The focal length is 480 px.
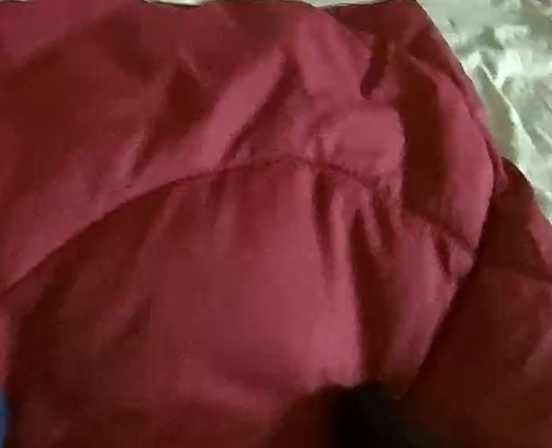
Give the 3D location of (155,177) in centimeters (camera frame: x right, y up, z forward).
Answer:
(-3.1, 1.2, 12.2)

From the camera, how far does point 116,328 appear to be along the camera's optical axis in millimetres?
95

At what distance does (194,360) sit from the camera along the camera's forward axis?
3.68 inches

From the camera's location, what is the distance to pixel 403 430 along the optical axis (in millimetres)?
86

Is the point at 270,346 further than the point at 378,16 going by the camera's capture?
No

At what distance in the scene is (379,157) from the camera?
148mm

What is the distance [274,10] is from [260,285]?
133mm

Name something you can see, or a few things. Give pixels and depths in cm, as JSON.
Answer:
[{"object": "jacket", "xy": [164, 230], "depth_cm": 11.1}]

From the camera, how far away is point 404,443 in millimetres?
82

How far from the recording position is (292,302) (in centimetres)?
10.7

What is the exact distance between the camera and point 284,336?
101mm

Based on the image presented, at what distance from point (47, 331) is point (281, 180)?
7.1 centimetres

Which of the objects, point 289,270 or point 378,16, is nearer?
point 289,270

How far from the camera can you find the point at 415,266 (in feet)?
0.410

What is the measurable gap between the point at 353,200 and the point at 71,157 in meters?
0.079

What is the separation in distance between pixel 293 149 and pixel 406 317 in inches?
2.23

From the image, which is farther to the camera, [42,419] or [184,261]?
[184,261]

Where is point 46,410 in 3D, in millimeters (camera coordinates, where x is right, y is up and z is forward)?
(-47, -39, 86)
